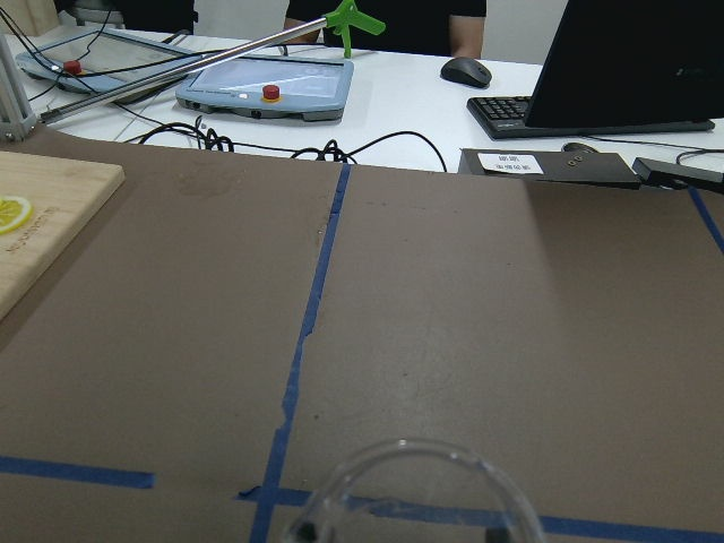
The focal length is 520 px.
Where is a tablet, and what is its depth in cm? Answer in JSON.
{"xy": [252, 85], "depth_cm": 94.4}
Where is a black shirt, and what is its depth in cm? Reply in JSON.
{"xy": [419, 28], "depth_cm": 130.1}
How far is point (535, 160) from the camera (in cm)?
72.3
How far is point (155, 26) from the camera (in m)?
1.294
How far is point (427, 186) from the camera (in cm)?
59.1
